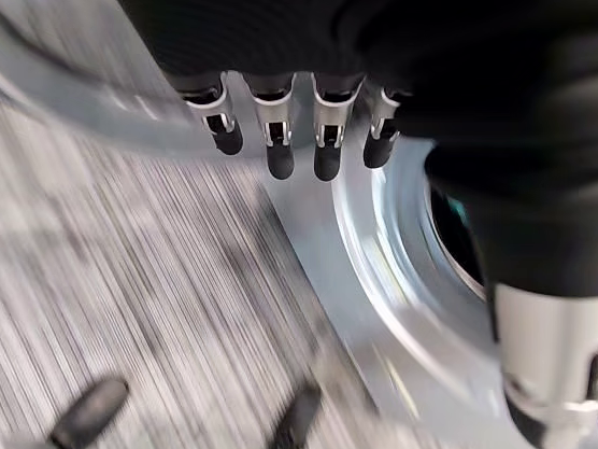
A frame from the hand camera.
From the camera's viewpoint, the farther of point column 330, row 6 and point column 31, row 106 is point column 31, row 106.
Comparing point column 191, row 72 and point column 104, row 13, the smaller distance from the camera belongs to point column 191, row 72.
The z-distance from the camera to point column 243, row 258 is 592 millimeters.
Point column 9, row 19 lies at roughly 213 millimeters from the camera.
